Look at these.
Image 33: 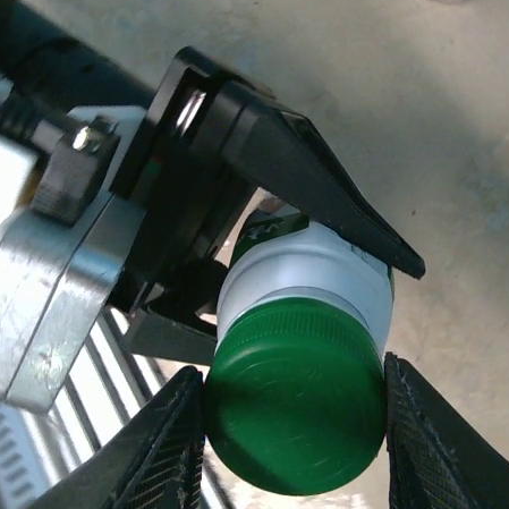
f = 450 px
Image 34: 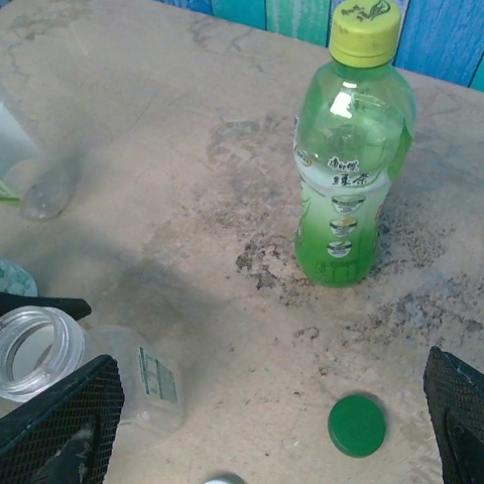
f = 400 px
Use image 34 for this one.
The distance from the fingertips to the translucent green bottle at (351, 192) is 142 millimetres.
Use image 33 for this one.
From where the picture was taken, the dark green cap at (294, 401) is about 88 millimetres away.
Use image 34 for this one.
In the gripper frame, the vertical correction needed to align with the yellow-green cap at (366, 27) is 76 millimetres up.
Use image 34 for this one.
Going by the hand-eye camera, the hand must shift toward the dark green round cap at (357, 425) down.
